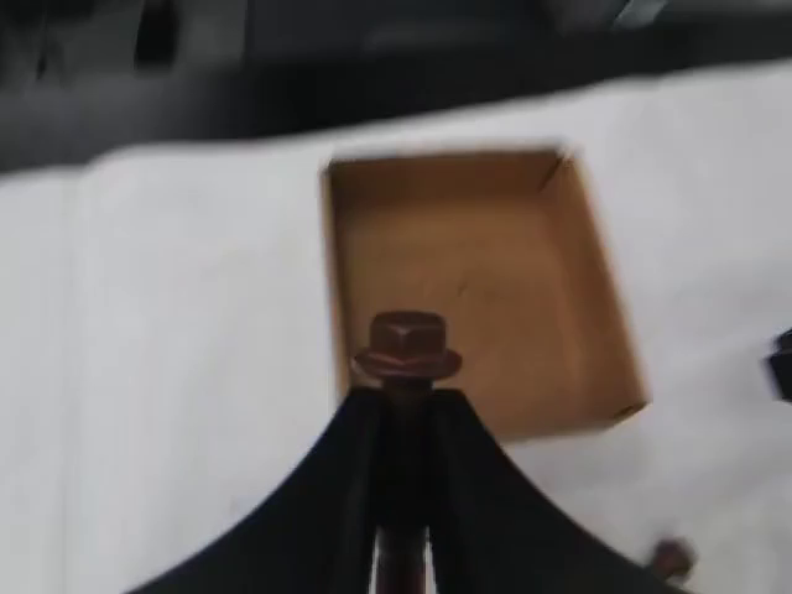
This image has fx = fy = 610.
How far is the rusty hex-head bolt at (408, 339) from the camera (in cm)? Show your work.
True size ≈ 1.2 cm
Opposite edges: (407, 378), (409, 311)
Size in pixels = sqrt((409 - 407)^2 + (378 - 311)^2) = 67 px
Distance = focal length * true size / size in pixels = 610 * 1.2 / 67 = 10.9 cm
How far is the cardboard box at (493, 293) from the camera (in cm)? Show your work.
True size ≈ 15.1 cm
Opposite edges: (335, 307), (613, 284)
Size in pixels = sqrt((613 - 335)^2 + (307 - 284)^2) = 279 px
Distance = focal length * true size / size in pixels = 610 * 15.1 / 279 = 33.0 cm
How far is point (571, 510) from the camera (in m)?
0.30
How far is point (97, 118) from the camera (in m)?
0.35
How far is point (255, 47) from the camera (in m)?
0.78
